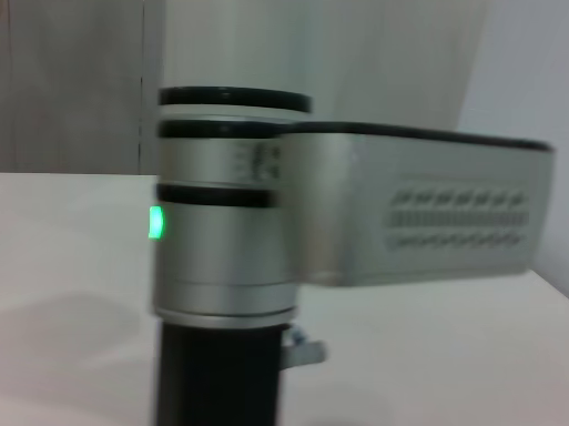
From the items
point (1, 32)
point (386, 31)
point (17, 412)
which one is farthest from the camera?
point (1, 32)

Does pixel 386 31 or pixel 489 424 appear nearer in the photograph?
pixel 489 424

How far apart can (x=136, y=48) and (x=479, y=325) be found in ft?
4.494

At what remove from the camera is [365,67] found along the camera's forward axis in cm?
117.6

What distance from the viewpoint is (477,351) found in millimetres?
530

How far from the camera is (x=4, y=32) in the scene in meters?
1.617

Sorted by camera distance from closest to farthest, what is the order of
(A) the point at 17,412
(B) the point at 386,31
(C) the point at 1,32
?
(A) the point at 17,412, (B) the point at 386,31, (C) the point at 1,32

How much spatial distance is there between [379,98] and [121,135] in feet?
2.966

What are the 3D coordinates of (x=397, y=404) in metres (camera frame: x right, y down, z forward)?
(0.076, 0.129, 0.458)

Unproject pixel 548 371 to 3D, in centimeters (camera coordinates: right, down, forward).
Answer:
(20.1, 12.1, 51.8)

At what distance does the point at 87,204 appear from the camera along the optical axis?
675mm

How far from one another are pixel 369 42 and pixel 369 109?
11.5cm

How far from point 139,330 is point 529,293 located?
14.14 inches

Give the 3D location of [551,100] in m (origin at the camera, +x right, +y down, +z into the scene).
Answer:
(0.282, -0.119, 0.710)

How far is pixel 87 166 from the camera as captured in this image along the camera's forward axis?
1.814 metres

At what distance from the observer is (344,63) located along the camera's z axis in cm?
126.1

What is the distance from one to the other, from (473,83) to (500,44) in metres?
0.068

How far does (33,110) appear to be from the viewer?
1.711m

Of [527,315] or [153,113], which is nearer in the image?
[527,315]

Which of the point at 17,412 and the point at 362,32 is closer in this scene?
the point at 17,412

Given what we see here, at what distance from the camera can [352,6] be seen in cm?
122.4

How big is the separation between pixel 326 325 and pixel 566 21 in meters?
0.412

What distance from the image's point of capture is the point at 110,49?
169.9 cm
